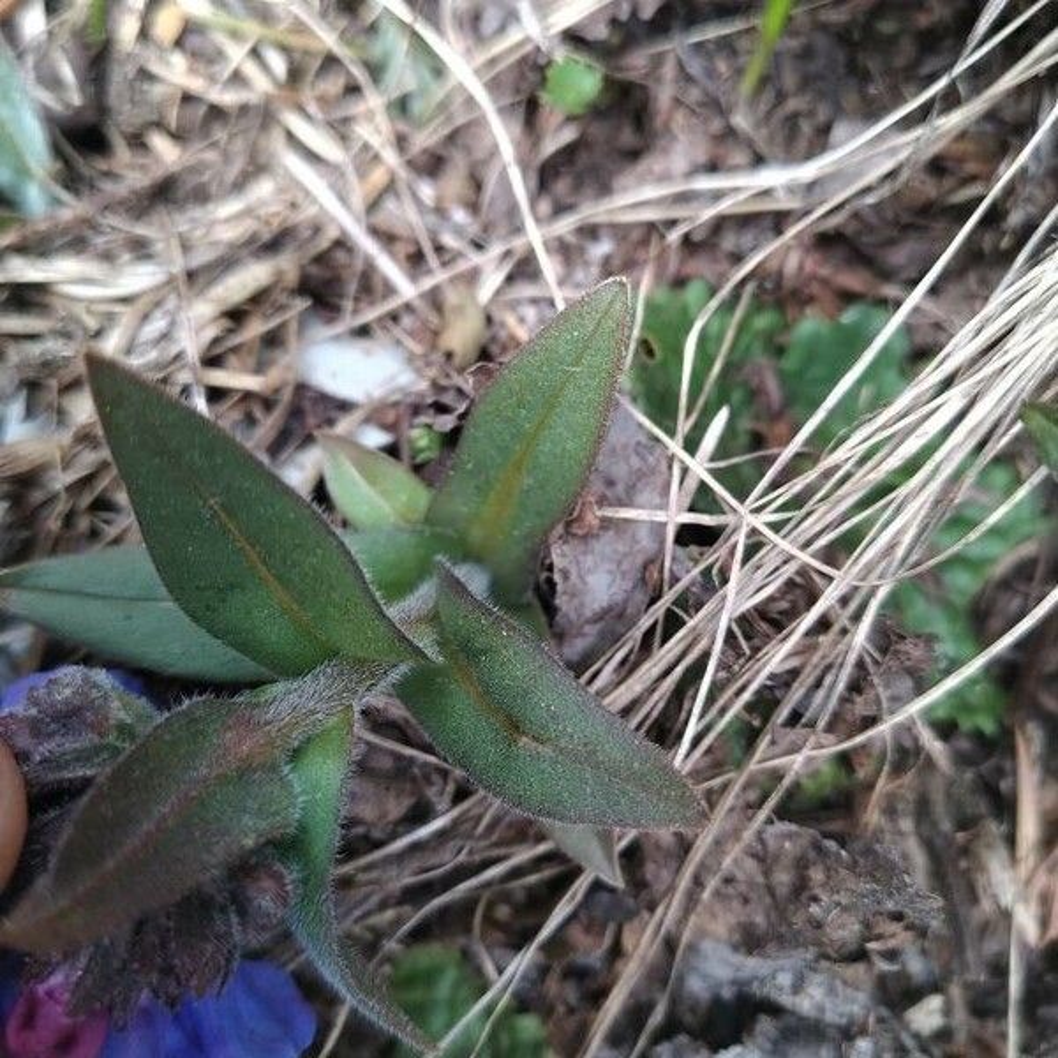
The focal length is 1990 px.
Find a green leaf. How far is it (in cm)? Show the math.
Pixel: (237, 536)
Opposite edges: (89, 360), (378, 660)
Apparent span = √((378 - 89)² + (660 - 360)²) = 417 px
Actual span ≈ 5.6 cm
Depth = focal length × actual span / apparent span = 1990 × 5.6 / 417 = 26.7 cm
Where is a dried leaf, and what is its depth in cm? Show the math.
Pixel: (462, 327)
Opposite edges: (461, 284), (462, 369)
Apparent span = √((462 - 461)² + (369 - 284)²) = 85 px
Actual span ≈ 1.4 cm
Depth = focal length × actual span / apparent span = 1990 × 1.4 / 85 = 32.8 cm
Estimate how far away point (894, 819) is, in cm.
32.1
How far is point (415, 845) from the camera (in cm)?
31.7
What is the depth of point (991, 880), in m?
0.321
